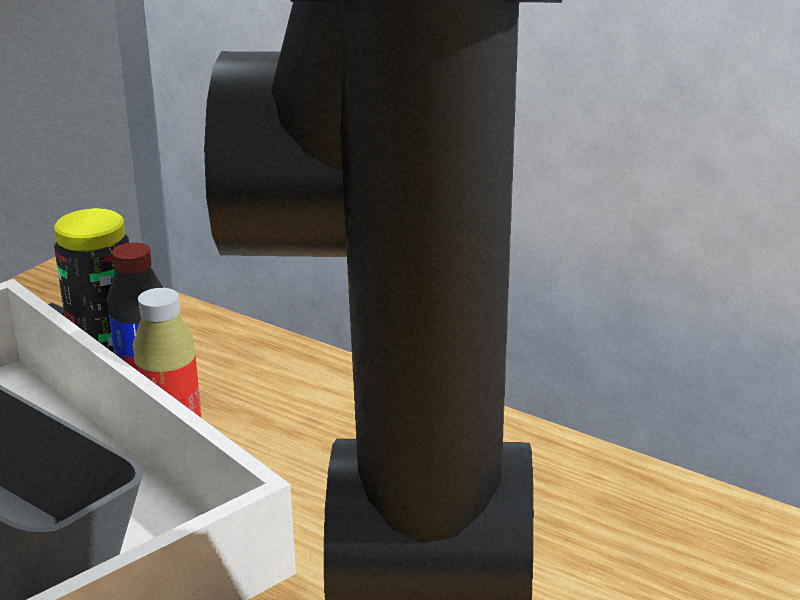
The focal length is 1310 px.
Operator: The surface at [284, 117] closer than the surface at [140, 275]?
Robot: yes
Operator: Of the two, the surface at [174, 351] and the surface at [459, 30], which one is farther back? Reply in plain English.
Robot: The more distant is the surface at [174, 351].
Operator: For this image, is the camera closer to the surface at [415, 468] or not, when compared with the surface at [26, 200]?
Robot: yes
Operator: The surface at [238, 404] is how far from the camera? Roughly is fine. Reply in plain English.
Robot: That's 109 cm.
